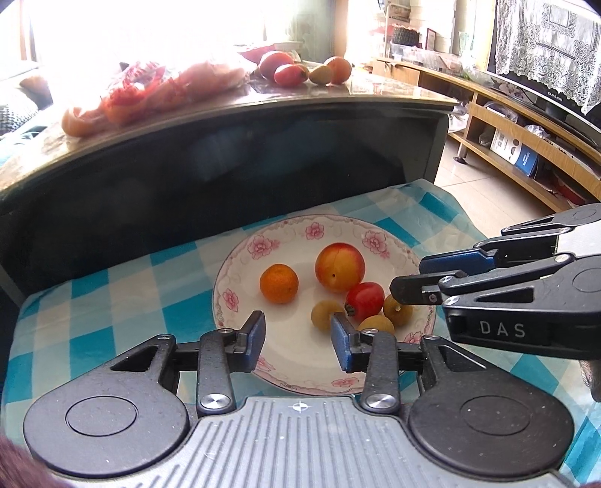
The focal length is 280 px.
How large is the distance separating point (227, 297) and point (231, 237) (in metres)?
0.095

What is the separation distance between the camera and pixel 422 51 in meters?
1.046

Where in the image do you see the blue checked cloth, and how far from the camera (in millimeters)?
(124,297), 235 millimeters

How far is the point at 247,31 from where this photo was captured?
1730mm

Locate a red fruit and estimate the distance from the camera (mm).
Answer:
(365, 298), 203 mm

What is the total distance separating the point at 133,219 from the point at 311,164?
19.0 cm

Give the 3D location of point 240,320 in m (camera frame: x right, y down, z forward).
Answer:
(-0.045, 0.051, 0.208)

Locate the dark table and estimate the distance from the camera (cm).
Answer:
(225, 113), 20.4 cm

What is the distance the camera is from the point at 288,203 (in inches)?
12.15

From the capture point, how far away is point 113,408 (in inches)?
1.99

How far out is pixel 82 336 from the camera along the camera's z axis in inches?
7.76

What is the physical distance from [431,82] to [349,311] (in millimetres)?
1447

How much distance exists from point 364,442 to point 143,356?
74mm

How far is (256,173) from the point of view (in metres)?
0.266

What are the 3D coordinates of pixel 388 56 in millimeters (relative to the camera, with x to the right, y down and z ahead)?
(525, -1165, 1300)

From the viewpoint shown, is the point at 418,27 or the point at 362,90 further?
the point at 418,27

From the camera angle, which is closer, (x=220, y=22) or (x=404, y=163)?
(x=404, y=163)

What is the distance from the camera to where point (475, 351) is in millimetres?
193

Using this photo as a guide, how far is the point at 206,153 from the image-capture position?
0.751 feet

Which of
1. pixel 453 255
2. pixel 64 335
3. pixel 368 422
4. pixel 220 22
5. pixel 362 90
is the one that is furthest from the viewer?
pixel 220 22
